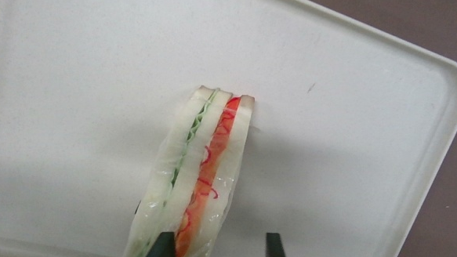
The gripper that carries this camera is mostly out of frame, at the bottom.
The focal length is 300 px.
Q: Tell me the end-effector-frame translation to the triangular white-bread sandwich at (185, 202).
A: left: 0.8 inches, up: 0.8 inches and forward: 0.5 inches
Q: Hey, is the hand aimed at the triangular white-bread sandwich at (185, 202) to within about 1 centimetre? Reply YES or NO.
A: NO
